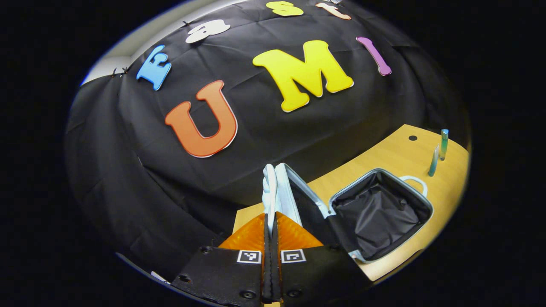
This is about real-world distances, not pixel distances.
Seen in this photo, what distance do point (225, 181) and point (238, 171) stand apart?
8.1 cm

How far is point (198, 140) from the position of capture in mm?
475

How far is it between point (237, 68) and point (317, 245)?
22.28 inches

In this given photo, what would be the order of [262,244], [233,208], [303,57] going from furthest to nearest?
[233,208], [303,57], [262,244]

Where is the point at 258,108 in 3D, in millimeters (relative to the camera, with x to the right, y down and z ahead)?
(-50, -188, 452)

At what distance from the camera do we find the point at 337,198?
1.210ft

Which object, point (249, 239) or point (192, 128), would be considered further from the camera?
point (192, 128)

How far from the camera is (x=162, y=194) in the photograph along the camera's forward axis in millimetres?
438

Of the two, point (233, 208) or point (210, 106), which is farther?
point (233, 208)

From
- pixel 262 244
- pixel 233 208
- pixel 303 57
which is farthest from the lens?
pixel 233 208

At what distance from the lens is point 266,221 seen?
4.44 inches

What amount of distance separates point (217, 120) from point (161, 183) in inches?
16.87

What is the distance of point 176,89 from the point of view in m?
0.397

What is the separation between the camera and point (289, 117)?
18.42 inches

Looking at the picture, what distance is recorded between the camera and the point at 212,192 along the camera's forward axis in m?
0.552

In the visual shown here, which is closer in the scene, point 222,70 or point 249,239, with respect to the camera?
point 249,239

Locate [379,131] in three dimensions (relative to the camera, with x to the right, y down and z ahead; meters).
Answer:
(0.527, -0.134, 0.506)

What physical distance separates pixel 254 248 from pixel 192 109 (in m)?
0.549

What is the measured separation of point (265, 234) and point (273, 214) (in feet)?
0.107

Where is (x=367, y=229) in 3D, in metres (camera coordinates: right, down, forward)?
(0.261, 0.232, 0.244)

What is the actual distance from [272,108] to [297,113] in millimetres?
91

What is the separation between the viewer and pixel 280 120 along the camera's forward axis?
0.471 m

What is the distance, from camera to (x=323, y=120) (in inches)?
18.68
